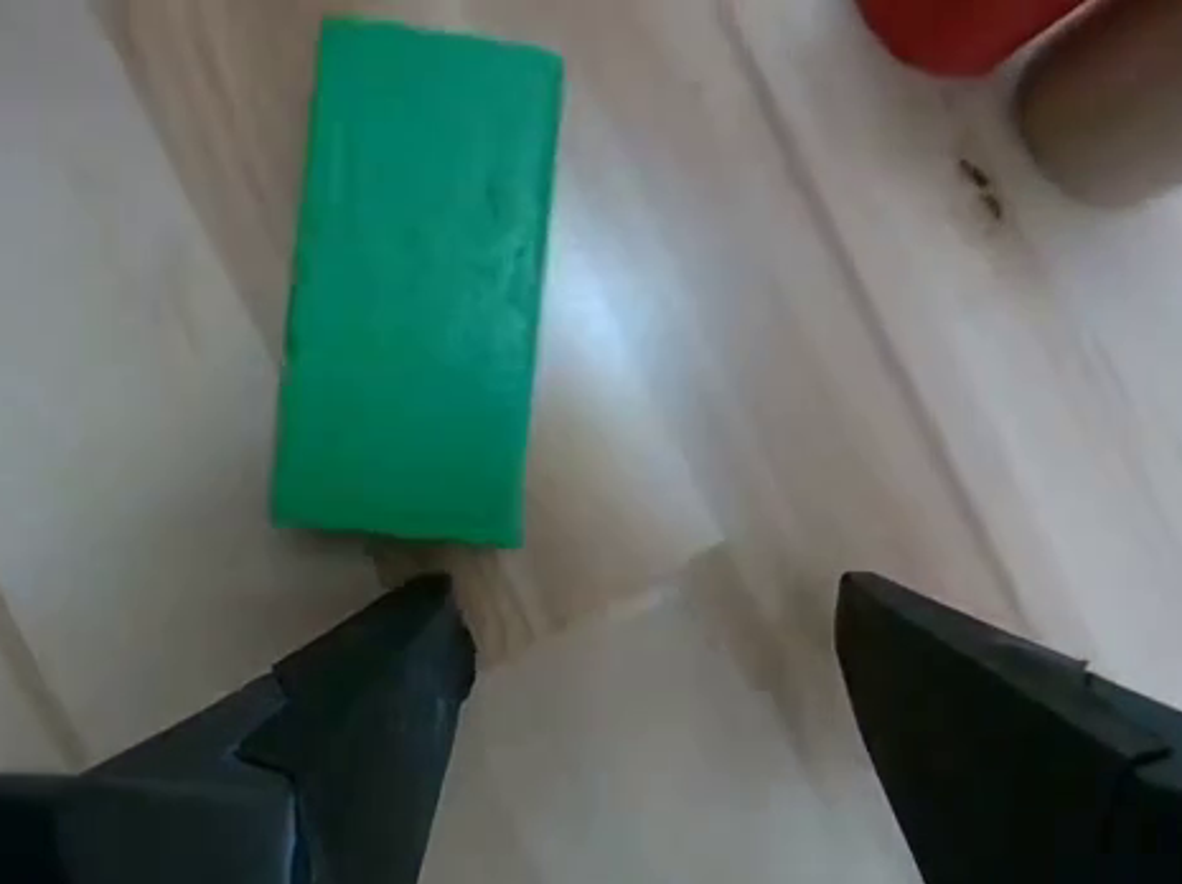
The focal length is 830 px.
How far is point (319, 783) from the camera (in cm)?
6.2
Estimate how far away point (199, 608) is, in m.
0.109
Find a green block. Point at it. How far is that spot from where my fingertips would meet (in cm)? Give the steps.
Where the fingertips would meet: pixel (663, 600), depth ~ 10.9 cm
Green block: pixel (410, 331), depth ~ 9.9 cm
Forward = object depth - fingertip depth = 9.9 - 10.9 = -1.0 cm
Right of the fingertips ~ -3.1 cm
Down from the fingertips ~ -3.4 cm
Straight-line distance = sqrt(forward**2 + right**2 + down**2) = sqrt((-1.0)**2 + (-3.1)**2 + (-3.4)**2) = 4.7 cm
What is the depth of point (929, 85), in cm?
12.4
